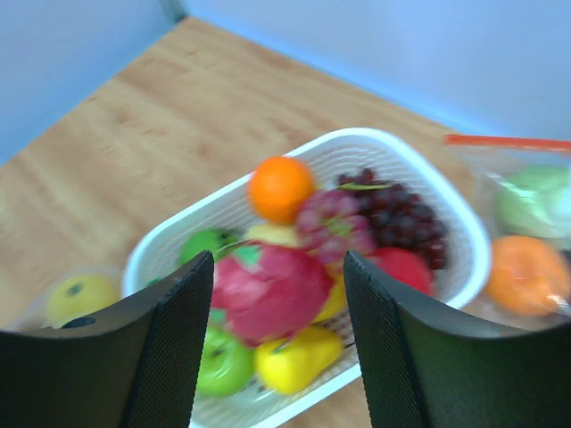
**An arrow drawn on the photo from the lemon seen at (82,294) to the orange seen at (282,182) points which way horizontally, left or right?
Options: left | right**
right

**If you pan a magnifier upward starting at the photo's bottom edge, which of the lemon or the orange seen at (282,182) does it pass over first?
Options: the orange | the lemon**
the lemon

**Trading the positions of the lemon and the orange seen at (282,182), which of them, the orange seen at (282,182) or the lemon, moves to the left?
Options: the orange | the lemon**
the orange

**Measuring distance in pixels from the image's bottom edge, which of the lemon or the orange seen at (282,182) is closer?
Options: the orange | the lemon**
the lemon

